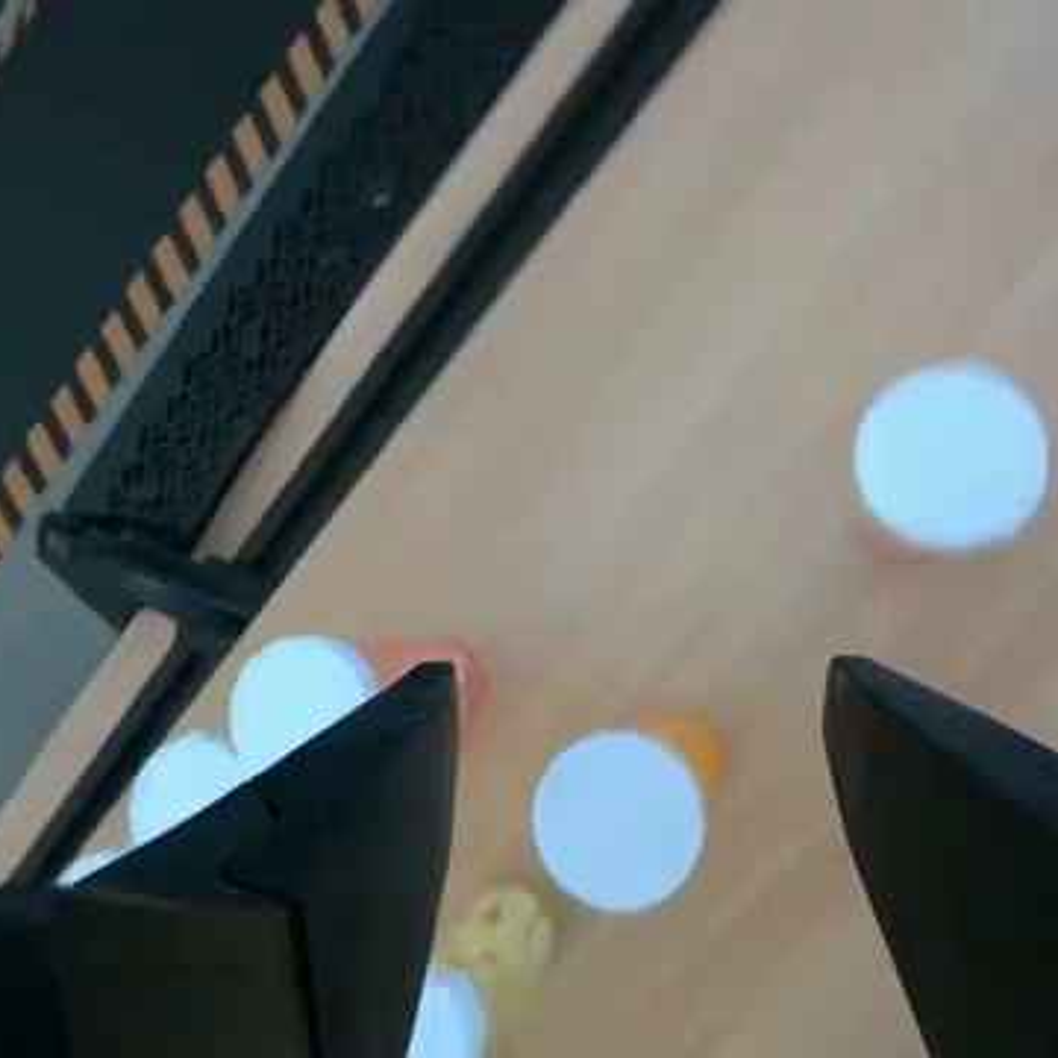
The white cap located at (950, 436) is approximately 26 millimetres in width.
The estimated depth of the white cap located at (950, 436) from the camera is 136 millimetres.
